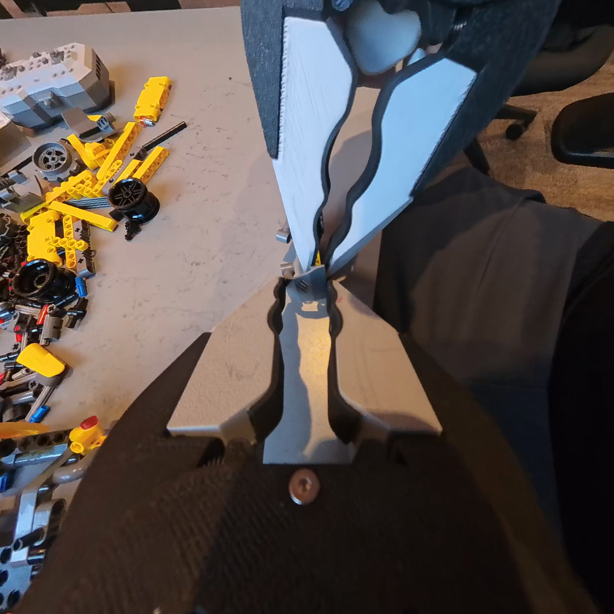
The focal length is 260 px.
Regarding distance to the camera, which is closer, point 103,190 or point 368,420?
point 368,420

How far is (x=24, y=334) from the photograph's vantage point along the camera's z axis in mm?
189

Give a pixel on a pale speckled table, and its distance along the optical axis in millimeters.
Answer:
[212,212], 213 millimeters

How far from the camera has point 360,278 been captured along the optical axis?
0.179 meters

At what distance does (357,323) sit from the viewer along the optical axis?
0.099 meters

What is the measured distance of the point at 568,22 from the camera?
0.175m

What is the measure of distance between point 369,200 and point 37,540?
0.207 metres

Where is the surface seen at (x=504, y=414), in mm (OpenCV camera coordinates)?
(158, 86, 207)

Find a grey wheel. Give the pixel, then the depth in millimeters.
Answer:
[52, 159], 237 millimeters

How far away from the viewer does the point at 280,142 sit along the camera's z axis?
4.04 inches

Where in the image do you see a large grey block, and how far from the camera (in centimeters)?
(53, 90), 24.9 centimeters

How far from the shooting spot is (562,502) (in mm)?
181

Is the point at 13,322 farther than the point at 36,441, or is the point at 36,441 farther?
the point at 13,322

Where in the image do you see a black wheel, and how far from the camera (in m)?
(133,199), 0.204 m

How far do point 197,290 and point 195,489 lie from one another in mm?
161

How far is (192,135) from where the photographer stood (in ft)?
0.811

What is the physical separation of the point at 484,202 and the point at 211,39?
1.186ft

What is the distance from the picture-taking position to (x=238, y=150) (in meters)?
0.234

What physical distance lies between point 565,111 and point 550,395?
0.274m

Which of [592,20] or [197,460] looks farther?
[592,20]

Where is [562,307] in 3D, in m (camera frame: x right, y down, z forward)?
(0.223, 0.000, 0.225)

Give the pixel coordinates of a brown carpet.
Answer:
(538, 186)
